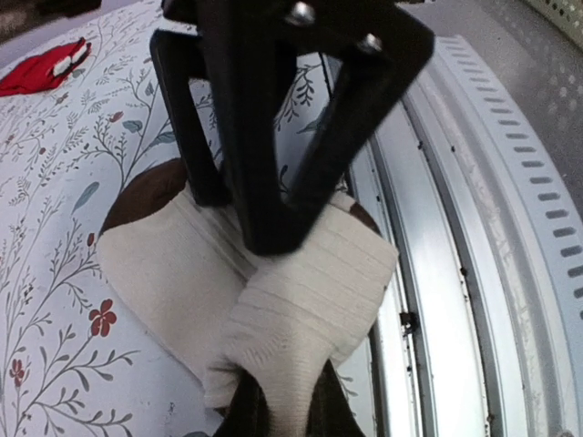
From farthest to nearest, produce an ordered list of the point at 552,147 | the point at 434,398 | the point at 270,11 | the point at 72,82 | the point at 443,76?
the point at 72,82
the point at 443,76
the point at 552,147
the point at 434,398
the point at 270,11

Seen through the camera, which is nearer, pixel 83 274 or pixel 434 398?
pixel 434 398

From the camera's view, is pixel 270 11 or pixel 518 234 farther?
pixel 518 234

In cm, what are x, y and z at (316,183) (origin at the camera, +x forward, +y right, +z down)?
(8.4, 0.8, -0.8)

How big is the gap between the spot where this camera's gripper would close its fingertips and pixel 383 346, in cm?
3.8

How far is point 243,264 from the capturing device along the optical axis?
122 mm

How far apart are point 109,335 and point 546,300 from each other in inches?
7.79

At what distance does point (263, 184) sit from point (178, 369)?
0.09m

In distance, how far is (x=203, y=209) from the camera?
13.1 cm

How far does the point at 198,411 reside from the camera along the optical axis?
3.96 inches

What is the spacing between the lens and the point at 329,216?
100 mm

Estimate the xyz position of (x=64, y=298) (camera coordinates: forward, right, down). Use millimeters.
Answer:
(131, -119, 44)

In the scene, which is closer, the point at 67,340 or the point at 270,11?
the point at 270,11

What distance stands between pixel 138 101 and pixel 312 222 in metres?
0.19

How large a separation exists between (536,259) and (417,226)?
6.2 cm

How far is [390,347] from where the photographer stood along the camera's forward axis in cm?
10.6

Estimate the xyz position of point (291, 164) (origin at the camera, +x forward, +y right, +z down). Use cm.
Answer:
(15.7, 0.2, -2.5)

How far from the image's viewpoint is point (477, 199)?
13.1 centimetres

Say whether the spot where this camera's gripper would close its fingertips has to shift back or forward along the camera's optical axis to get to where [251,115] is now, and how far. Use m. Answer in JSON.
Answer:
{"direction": "back", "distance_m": 0.029}

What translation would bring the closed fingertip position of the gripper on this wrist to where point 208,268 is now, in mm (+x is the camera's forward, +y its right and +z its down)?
(26, -32, -30)

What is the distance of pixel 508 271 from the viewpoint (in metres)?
0.11

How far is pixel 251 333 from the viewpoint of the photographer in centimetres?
7.9

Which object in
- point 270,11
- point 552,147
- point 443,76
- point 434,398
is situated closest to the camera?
point 270,11

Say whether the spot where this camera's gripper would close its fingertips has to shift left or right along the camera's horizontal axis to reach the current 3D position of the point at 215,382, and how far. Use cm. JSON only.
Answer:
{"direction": "left", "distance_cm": 2.3}

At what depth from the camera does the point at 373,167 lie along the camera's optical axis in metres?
0.15

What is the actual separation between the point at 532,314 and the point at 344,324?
3.51 inches

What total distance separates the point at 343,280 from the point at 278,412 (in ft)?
0.14
